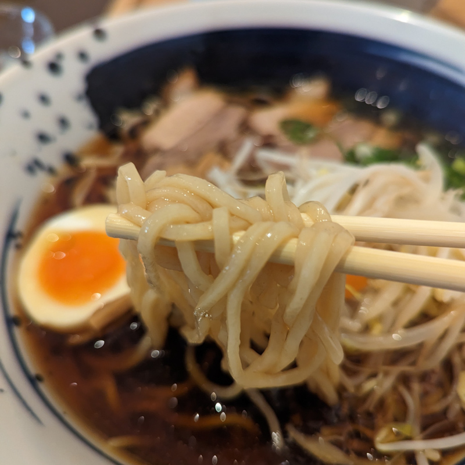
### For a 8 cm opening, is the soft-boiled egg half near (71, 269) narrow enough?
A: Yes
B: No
A: Yes

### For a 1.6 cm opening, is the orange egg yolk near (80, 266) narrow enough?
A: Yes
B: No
B: No

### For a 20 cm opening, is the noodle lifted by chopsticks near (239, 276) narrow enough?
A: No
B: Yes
B: Yes

